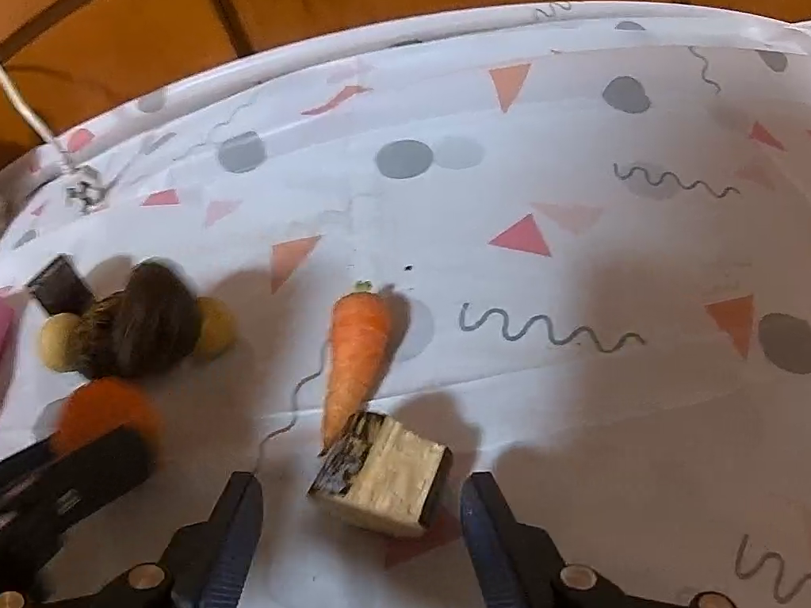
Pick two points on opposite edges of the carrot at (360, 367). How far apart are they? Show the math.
True span ≈ 1.7 cm
Opposite edges: (331, 365), (381, 370)
Span in pixels = √((381 - 331)² + (370 - 365)²) = 50 px
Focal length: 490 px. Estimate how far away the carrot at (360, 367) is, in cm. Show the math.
Depth = focal length · true span / span in pixels = 490 · 1.7 / 50 = 16.7 cm
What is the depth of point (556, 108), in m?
0.236
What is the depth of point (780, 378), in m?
0.124
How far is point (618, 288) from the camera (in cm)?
16.7
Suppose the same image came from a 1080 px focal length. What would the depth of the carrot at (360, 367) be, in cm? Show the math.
Depth = focal length · true span / span in pixels = 1080 · 1.7 / 50 = 36.7 cm
